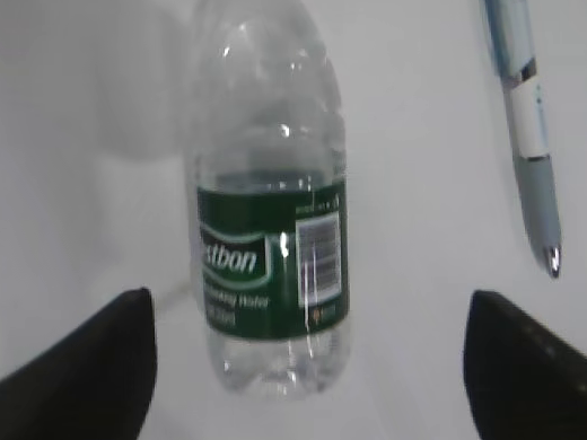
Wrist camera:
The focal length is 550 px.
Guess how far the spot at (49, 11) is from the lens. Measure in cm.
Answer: 23.2 cm
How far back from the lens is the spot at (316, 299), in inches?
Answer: 8.0 in
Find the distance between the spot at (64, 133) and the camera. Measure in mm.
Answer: 244 mm
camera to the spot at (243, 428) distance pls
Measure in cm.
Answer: 27.4 cm
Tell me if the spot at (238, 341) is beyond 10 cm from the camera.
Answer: yes
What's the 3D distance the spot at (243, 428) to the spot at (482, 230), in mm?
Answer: 145 mm
